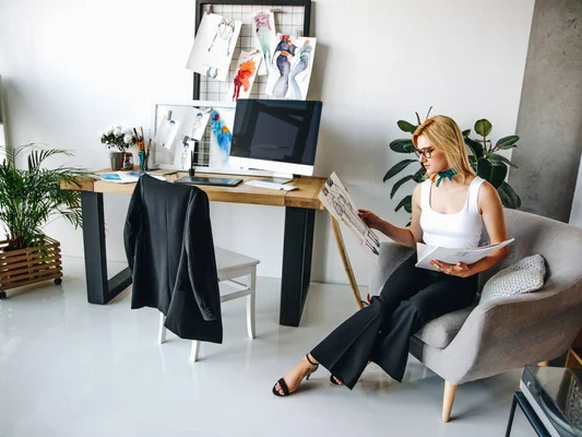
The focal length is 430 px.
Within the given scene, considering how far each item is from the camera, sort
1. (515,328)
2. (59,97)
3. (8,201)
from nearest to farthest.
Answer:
(515,328) < (8,201) < (59,97)

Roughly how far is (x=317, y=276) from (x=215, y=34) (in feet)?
5.73

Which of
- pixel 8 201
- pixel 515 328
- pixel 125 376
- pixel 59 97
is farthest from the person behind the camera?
pixel 59 97

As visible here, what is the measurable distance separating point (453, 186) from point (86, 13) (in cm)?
260

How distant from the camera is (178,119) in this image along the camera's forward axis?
9.22 feet

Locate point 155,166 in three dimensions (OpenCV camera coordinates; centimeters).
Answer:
(-88, -34, 285)

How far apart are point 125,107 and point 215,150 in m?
0.75

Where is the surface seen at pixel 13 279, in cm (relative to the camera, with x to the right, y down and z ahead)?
(-168, 37, 264)

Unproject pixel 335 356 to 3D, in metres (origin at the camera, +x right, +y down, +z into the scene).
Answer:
(0.18, 0.56, 1.76)

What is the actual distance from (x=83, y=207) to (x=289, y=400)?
157cm

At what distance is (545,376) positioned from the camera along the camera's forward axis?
134cm

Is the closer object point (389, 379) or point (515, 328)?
point (515, 328)

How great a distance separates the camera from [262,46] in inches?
108

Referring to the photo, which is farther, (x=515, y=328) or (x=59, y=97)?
(x=59, y=97)

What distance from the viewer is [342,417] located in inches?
68.1

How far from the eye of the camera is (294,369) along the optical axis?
1.87 meters

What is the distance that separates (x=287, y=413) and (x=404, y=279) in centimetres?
74

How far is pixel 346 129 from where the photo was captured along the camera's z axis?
9.20 ft

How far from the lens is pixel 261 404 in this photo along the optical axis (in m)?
1.78

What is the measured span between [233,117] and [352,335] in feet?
5.33

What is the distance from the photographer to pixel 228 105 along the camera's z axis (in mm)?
2729

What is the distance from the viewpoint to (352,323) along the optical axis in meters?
1.77

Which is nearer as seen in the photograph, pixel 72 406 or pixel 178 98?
pixel 72 406
